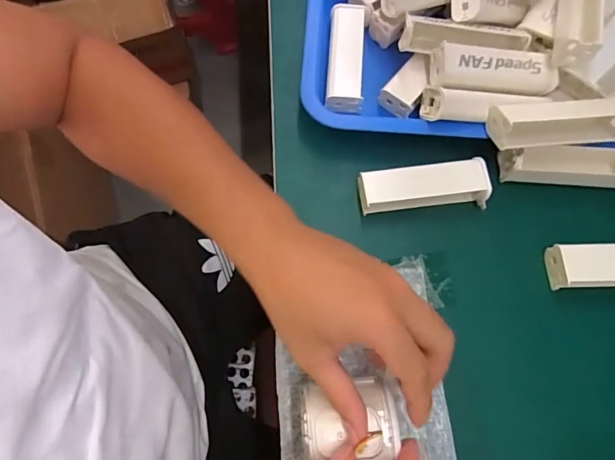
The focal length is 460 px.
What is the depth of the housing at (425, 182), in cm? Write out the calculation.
Edge pixels: (359, 199), (491, 182)
True size ≈ 11.1 cm
Size in the image = √((491 - 359)² + (199 - 182)²) = 133 px
Distance from the camera = focal length · true size / size in the image = 460 · 11.1 / 133 = 38.4 cm
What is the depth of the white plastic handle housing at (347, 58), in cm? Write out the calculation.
Edge pixels: (347, 3), (342, 112)
True size ≈ 10.2 cm
Size in the image = √((347 - 342)² + (112 - 3)²) = 109 px
Distance from the camera = focal length · true size / size in the image = 460 · 10.2 / 109 = 43.0 cm
